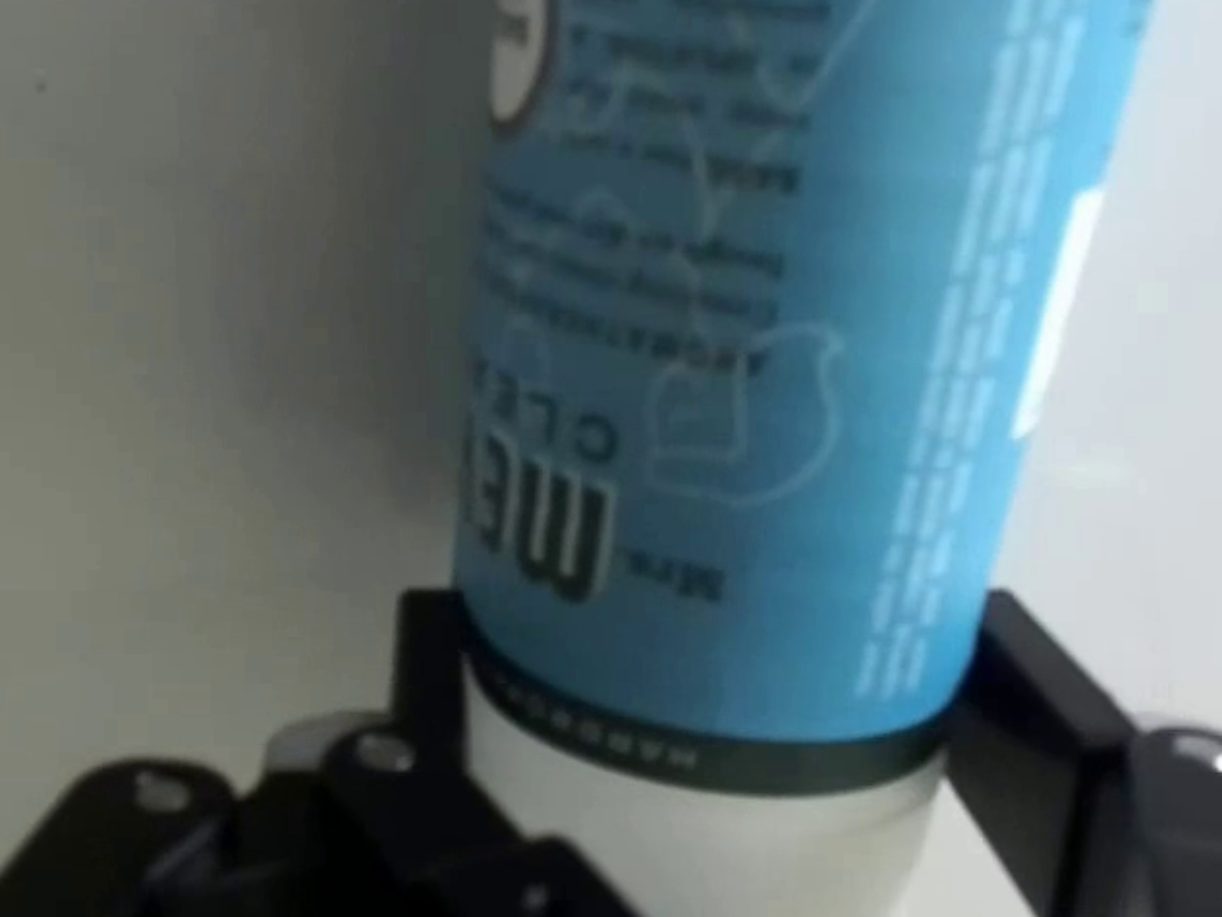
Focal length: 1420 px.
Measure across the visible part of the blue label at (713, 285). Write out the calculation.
Real size ≈ 5.4 cm
Endpoints: (480, 269), (1058, 311)
Apparent size = √((1058 - 480)² + (311 - 269)²) = 580 px
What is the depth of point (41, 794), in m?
0.21
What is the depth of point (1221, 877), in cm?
9.9
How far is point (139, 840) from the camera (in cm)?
10.9
